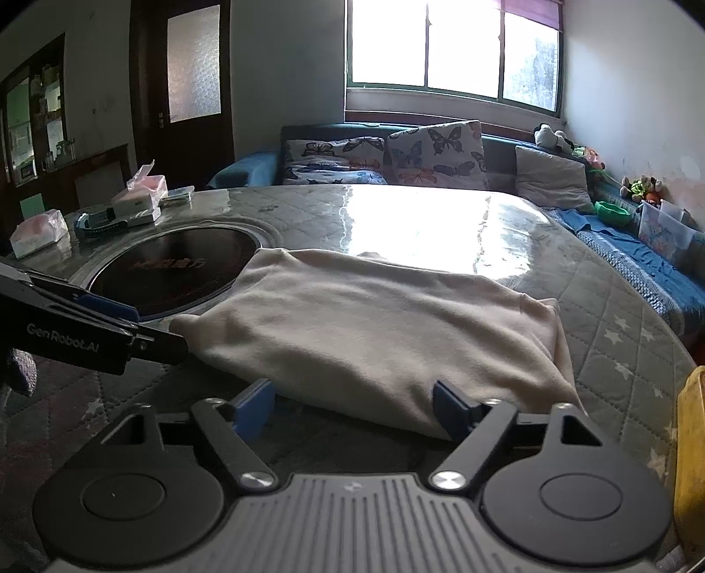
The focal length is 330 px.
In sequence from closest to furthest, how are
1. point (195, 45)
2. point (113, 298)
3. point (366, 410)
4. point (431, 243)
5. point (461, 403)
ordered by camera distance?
point (461, 403) < point (366, 410) < point (113, 298) < point (431, 243) < point (195, 45)

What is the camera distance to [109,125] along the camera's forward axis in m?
1.776

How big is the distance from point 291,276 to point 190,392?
4.63 inches

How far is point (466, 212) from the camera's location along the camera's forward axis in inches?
19.96

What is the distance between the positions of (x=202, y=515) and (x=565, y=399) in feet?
0.510

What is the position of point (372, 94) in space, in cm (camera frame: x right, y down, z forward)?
(17.1, -174.8, 229.9)

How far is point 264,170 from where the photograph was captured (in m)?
1.592

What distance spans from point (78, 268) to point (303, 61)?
2071 mm

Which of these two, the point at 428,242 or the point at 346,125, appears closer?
the point at 428,242

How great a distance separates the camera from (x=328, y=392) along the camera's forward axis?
0.167 meters

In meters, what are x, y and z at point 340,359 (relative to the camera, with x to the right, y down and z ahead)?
(-0.007, 0.029, 0.176)

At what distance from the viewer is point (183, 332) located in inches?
7.43

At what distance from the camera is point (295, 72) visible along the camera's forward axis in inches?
68.85

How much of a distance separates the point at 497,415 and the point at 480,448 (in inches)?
0.68

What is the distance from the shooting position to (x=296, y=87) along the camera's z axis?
1807mm

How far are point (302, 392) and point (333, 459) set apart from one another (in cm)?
4.0

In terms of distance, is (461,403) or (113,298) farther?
(113,298)

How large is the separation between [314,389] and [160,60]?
2966mm

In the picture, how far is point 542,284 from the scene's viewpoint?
31.5cm

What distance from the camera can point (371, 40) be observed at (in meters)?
2.121

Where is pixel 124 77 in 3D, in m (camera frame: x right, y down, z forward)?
(-1.755, -1.762, 1.579)

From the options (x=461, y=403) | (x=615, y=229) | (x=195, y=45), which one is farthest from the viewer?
(x=195, y=45)

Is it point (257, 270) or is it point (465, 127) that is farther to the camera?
point (465, 127)
